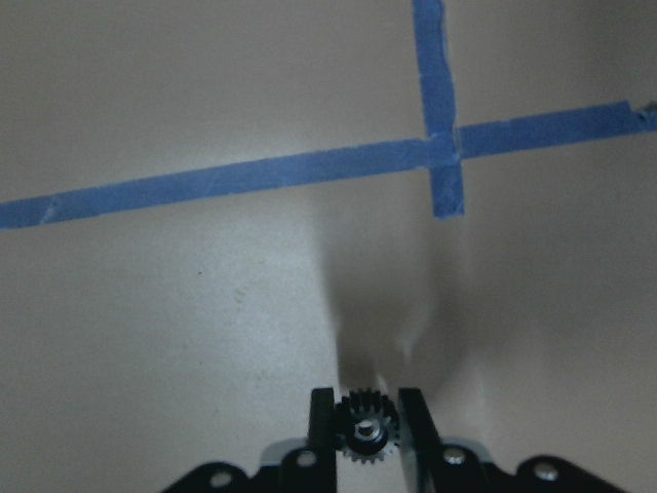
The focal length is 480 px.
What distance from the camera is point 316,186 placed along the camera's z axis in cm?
15.8

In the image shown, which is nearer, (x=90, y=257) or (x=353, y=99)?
(x=353, y=99)

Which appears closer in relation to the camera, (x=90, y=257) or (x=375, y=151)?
(x=375, y=151)

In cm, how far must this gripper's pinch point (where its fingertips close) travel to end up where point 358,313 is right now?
3.5

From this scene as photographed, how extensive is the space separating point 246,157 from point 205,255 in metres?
0.04

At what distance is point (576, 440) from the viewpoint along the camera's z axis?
0.16 metres

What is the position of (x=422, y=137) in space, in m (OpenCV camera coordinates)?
(0.029, -0.034, 0.151)

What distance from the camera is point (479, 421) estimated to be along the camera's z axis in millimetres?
167

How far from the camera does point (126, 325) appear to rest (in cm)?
17.8

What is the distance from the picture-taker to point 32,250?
17.7cm

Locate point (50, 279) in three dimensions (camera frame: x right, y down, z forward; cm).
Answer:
(-10.5, 1.3, 17.9)

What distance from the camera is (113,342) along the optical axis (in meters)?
0.18

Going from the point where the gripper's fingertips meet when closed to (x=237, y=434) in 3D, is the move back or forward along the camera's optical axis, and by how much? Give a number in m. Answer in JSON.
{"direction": "forward", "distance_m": 0.021}

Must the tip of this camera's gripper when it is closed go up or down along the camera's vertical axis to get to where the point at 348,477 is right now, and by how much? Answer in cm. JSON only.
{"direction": "down", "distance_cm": 2.9}

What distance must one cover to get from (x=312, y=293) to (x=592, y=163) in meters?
0.10

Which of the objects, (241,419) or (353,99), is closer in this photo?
(353,99)

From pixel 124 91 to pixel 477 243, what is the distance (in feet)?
0.42

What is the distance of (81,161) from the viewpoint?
0.17 metres

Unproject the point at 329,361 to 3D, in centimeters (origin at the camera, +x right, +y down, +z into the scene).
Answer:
(-0.1, 4.1, 17.0)

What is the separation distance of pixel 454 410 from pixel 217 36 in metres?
0.15

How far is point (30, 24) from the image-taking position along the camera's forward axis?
0.526ft

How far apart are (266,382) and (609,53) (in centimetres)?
15.4

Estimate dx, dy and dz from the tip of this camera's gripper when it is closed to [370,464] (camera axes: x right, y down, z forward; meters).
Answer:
(0.003, 0.023, 0.016)

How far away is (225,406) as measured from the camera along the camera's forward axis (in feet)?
0.59

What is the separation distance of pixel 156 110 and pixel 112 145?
0.02 m
